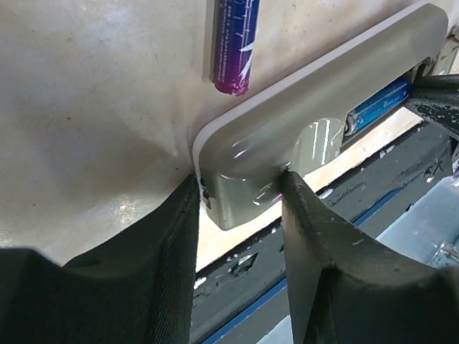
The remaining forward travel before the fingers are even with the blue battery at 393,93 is 4.1 cm.
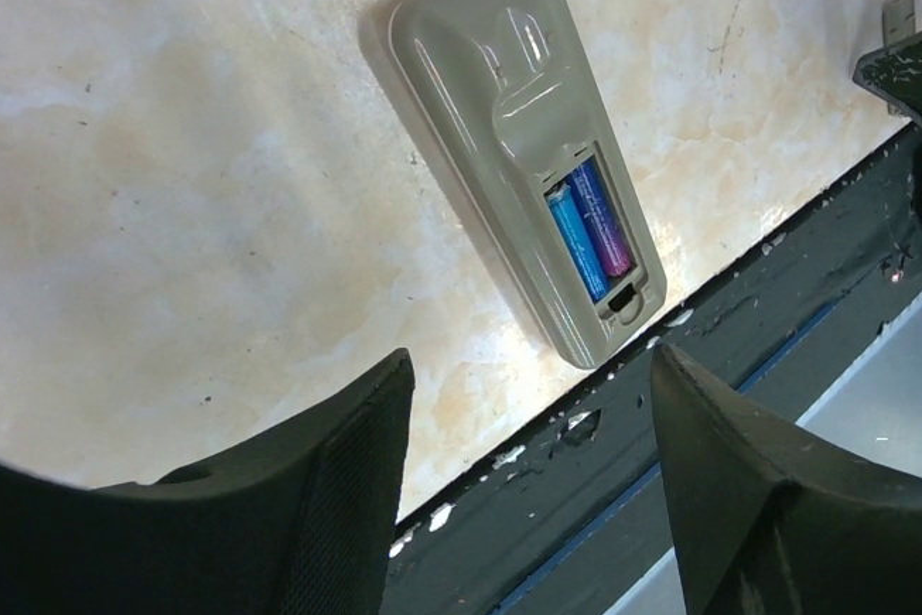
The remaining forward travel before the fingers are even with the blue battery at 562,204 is 5.3 cm.
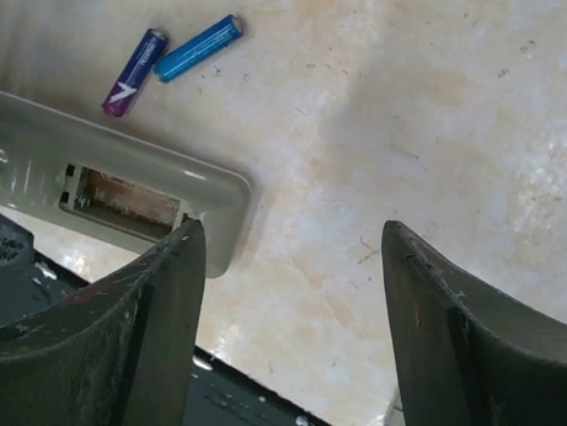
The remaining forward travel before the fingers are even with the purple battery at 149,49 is 10.2 cm.
